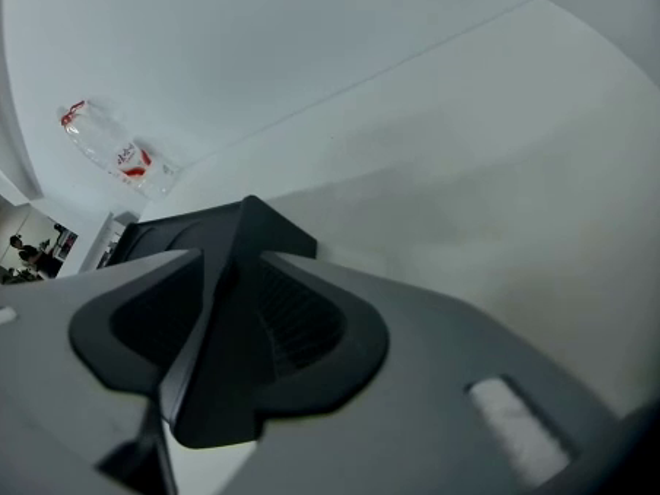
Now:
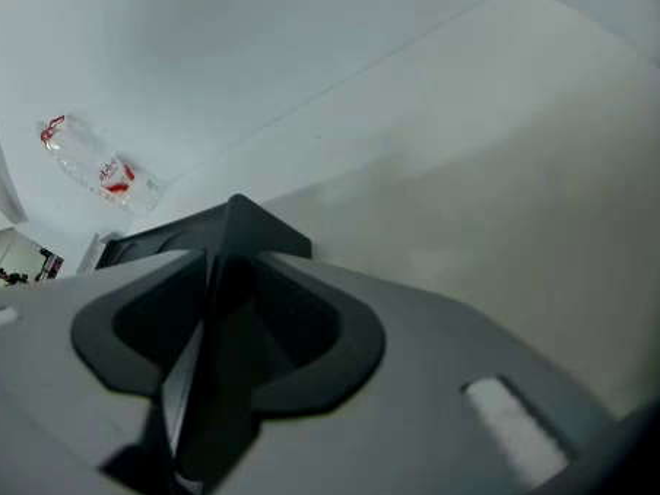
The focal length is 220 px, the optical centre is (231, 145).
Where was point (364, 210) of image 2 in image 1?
[372, 214]
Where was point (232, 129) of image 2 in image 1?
[249, 120]
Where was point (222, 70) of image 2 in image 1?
[242, 63]
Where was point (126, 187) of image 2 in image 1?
[142, 171]
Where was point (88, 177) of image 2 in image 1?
[106, 160]
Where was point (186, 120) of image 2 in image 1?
[203, 110]
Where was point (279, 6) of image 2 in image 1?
[302, 2]
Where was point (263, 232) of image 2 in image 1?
[274, 231]
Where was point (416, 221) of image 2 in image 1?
[421, 230]
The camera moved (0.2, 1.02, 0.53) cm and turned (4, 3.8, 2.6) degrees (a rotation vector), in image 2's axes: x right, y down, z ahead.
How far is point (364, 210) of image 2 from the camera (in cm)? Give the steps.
Match in image 1: (372, 214)
Lens distortion: too large to triangulate
Estimated depth ~ 14.2 cm
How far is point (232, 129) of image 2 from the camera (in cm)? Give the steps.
Match in image 1: (249, 120)
Lens distortion: small
Corrected for the turn = (249, 120) rotated by (-4, -3.8, -2.6) degrees = (234, 135)
Shift in y = 135 - 129 = 6 px, too small to triangulate
Estimated depth ~ 33.7 cm
